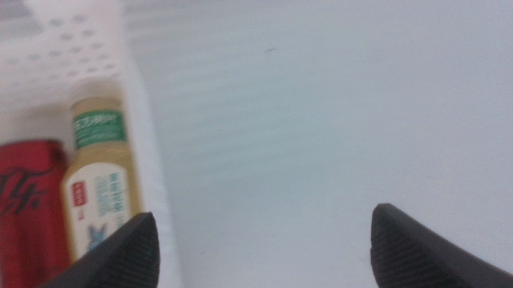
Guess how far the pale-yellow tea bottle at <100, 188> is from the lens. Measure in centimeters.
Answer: 27.4 cm
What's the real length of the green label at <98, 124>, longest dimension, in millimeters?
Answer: 40 mm
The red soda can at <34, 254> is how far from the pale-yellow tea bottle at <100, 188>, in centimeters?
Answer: 6.4 cm
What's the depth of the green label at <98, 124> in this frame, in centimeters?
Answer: 30.0 cm
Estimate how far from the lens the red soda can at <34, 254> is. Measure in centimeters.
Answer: 26.3 cm
